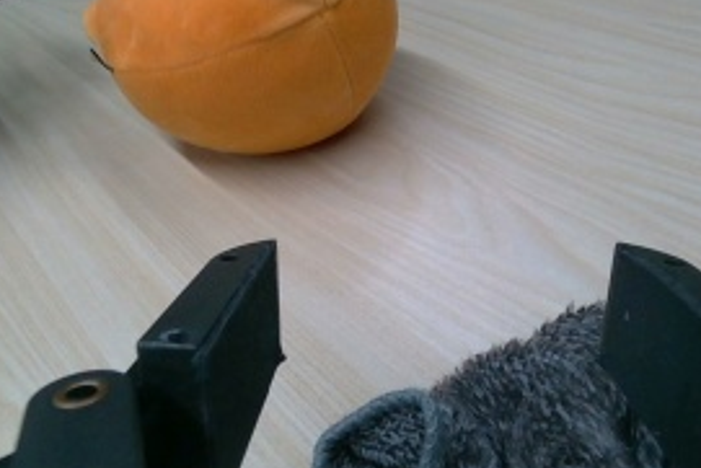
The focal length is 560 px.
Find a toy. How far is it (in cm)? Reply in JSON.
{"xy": [241, 14], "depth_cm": 20.5}
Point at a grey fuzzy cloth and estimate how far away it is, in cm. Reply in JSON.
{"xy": [508, 458], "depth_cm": 12.0}
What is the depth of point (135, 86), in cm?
23.0
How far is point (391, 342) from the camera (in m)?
0.19
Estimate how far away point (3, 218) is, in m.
0.27
